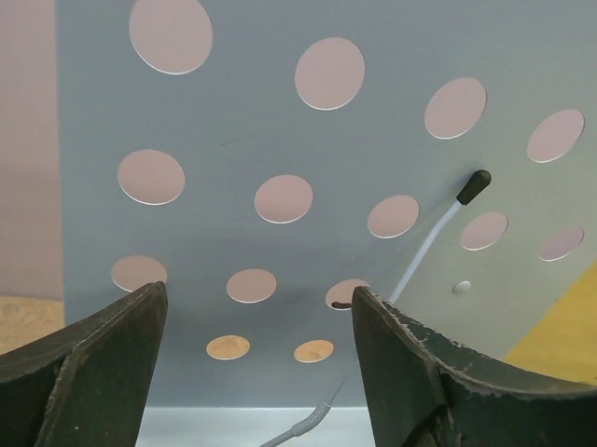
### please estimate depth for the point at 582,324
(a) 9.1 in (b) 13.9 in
a

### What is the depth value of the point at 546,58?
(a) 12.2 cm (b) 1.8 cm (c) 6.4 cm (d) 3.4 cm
a

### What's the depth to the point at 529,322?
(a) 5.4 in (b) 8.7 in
b

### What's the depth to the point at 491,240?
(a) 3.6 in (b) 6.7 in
b

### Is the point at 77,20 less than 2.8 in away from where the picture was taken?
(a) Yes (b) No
b

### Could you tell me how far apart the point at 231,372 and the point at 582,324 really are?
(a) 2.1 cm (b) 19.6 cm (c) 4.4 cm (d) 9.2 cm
b

